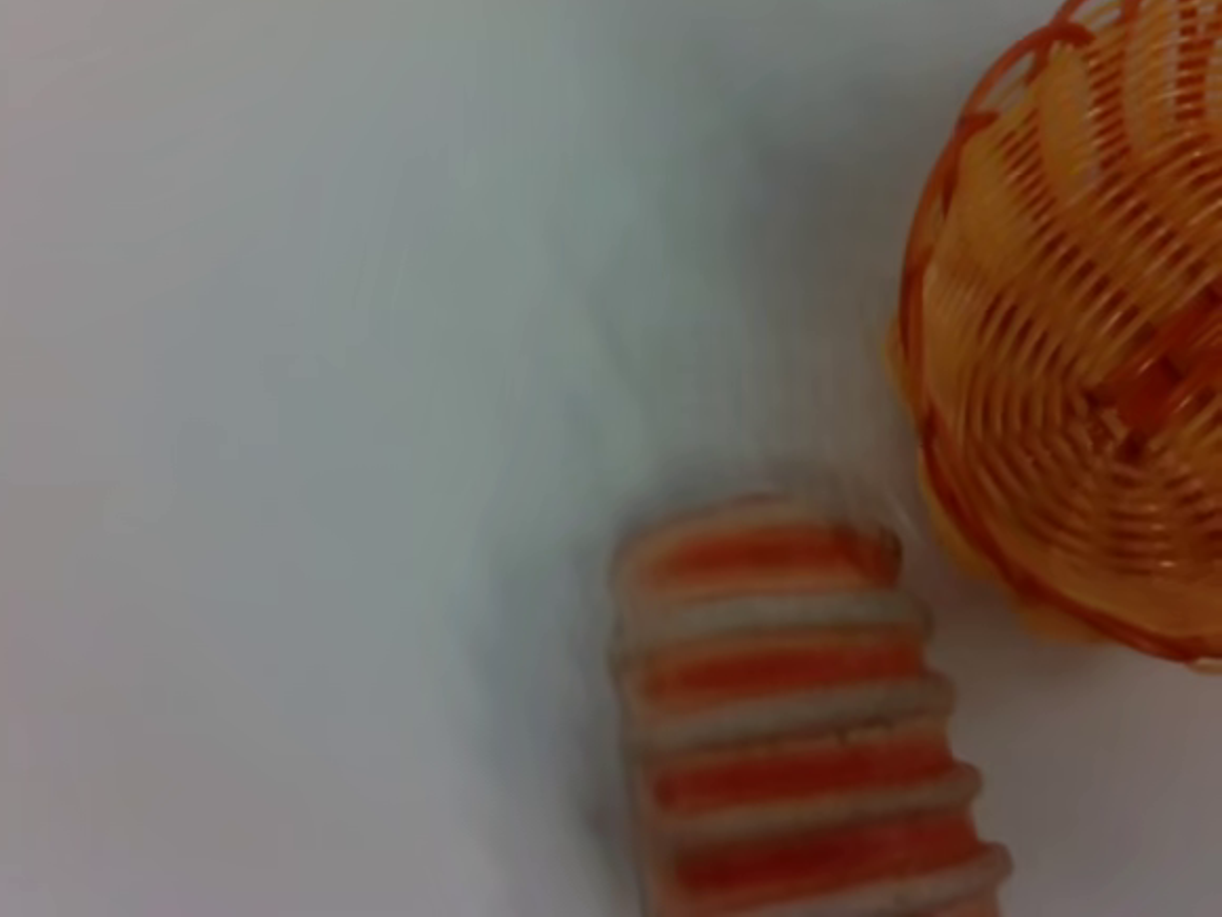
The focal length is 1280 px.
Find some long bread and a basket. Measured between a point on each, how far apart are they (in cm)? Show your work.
Long bread: pixel (791, 715), depth ≈ 20.7 cm
Basket: pixel (1081, 382), depth ≈ 26.2 cm
Gap across the image ≈ 8.9 cm
Depth gap = 26.2 - 20.7 = 5.5 cm
Total distance = √(gap across the image² + depth gap²) = √(8.9² + 5.5²) = 10.5 cm
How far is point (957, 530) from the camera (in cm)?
22.3
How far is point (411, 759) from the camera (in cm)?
23.3
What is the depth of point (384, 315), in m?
0.264
